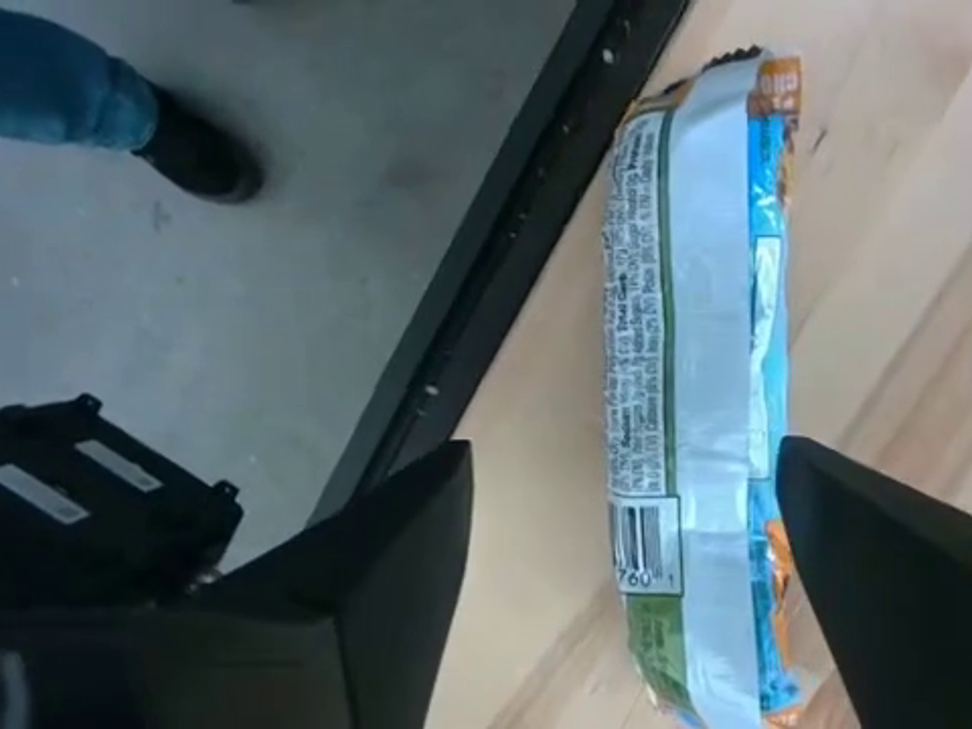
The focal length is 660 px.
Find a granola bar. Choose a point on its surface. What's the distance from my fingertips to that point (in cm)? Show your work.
Where the fingertips would meet: pixel (642, 475), depth ≈ 10.9 cm
Granola bar: pixel (699, 385), depth ≈ 11.7 cm
Forward = object depth - fingertip depth = 11.7 - 10.9 = 0.8 cm
Right of the fingertips ≈ 1.1 cm
Down from the fingertips ≈ -1.4 cm
Total distance = √(forward² + right² + down²) = √(0.8² + 1.1² + (-1.4)²) = 2.0 cm
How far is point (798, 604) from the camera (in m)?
0.136
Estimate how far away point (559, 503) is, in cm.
13.9
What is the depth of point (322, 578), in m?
0.063
